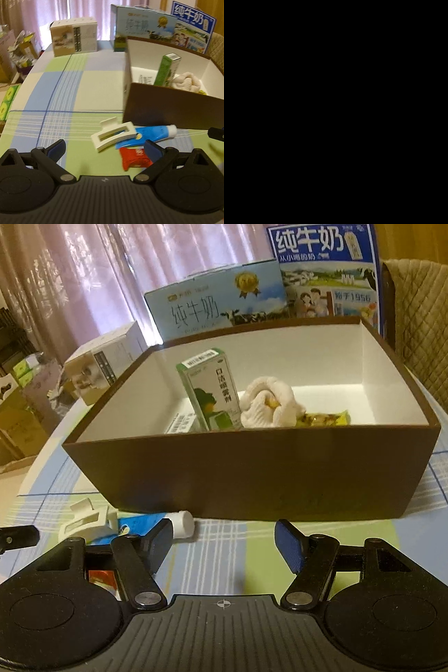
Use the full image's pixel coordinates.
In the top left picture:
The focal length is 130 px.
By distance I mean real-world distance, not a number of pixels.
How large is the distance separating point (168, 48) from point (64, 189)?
0.45 metres

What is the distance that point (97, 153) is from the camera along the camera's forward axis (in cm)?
24.6

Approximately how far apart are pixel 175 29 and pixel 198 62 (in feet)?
0.77

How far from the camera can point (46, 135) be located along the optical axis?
0.26 meters

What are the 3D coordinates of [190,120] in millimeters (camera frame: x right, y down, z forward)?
(186, 21, 262)

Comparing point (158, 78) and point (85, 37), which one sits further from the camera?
point (85, 37)

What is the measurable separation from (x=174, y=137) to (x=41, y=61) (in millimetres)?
536

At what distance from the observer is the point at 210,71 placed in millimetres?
369

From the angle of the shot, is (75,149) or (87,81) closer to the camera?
(75,149)

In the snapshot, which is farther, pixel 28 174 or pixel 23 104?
pixel 23 104

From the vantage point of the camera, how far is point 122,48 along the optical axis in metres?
0.49

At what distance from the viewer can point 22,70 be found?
2.707 feet

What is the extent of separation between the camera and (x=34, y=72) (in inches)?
15.37

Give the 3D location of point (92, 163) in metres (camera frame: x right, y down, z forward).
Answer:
(-0.036, 0.098, 0.232)

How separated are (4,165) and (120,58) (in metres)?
0.49

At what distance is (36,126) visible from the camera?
0.27 metres

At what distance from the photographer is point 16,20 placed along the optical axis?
0.89 metres

